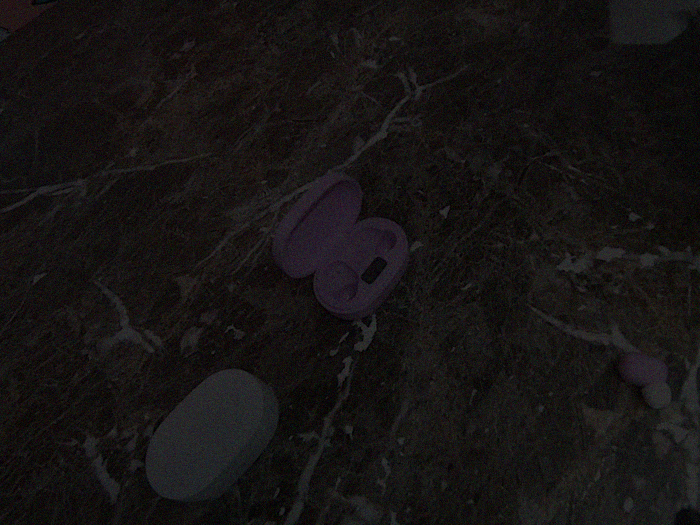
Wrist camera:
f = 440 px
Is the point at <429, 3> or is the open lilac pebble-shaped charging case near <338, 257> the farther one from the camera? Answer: the point at <429, 3>
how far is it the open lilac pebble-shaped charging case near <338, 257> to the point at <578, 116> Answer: 7.2 inches
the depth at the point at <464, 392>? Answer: 8.6 inches
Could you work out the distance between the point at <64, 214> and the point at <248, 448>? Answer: 9.0 inches
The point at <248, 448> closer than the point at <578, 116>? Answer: yes
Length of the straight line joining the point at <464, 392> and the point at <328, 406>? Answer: 2.8 inches
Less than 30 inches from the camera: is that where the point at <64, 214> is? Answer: yes
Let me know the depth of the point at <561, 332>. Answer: 8.5 inches
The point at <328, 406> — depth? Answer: 9.3 inches
